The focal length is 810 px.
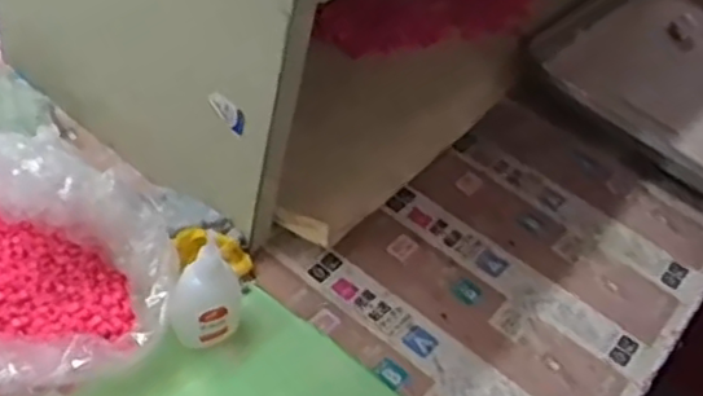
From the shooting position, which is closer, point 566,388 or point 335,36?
point 566,388

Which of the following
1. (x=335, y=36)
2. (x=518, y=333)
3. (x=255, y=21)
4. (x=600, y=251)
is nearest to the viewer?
(x=255, y=21)

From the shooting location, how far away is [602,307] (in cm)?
58.4

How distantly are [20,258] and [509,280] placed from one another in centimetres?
33.7

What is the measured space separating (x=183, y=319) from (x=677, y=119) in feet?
1.519

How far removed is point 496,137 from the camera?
69.2 centimetres

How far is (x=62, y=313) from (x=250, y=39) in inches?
8.11

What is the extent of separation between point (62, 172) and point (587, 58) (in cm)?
48.7

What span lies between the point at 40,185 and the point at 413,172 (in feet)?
0.960

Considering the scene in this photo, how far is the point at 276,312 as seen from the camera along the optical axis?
0.540 m

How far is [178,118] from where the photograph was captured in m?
0.534

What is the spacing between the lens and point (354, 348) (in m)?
0.537

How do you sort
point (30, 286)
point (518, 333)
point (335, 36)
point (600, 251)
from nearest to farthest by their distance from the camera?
point (30, 286)
point (518, 333)
point (600, 251)
point (335, 36)

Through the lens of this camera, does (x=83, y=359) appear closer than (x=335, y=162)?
Yes

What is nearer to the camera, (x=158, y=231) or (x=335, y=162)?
(x=158, y=231)

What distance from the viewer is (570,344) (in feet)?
1.840

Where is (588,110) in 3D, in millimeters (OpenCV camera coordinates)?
(187, -70, 672)

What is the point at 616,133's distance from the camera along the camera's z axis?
0.668 metres

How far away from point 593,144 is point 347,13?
0.246 metres

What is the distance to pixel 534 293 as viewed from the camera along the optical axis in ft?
1.911

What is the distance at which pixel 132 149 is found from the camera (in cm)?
59.8

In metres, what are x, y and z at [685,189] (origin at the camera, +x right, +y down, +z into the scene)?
(0.257, -0.007, 0.661)

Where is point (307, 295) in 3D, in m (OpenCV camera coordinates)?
(-0.031, 0.067, 0.559)
